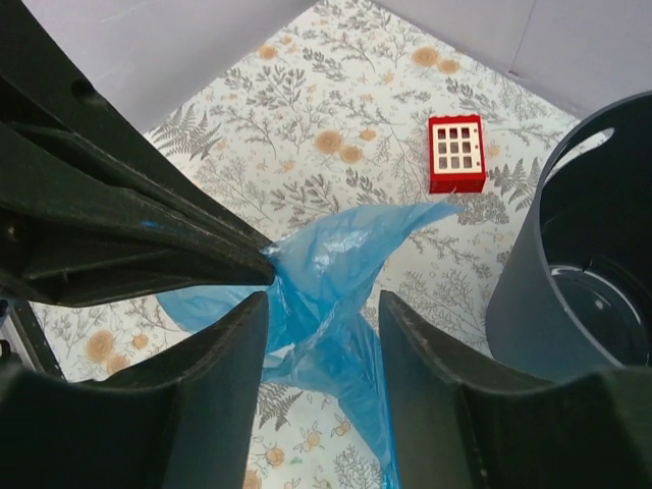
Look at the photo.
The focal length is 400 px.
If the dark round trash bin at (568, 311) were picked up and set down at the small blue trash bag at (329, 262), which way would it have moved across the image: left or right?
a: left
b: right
a
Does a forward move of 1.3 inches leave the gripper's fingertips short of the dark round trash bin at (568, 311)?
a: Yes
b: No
b
